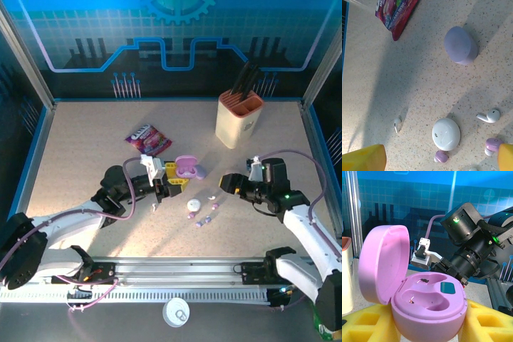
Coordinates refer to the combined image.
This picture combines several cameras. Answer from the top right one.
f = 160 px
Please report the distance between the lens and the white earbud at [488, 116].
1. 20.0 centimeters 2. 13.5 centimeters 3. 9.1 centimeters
1

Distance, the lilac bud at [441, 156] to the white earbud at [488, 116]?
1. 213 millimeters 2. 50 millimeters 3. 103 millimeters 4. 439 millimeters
3

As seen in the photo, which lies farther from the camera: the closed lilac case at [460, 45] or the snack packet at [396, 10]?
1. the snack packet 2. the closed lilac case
1

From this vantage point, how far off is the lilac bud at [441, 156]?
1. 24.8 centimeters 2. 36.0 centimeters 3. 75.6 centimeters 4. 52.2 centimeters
1

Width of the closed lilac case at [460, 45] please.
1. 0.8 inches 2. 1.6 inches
2

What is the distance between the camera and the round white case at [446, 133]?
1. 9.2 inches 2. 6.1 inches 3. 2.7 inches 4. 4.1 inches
1

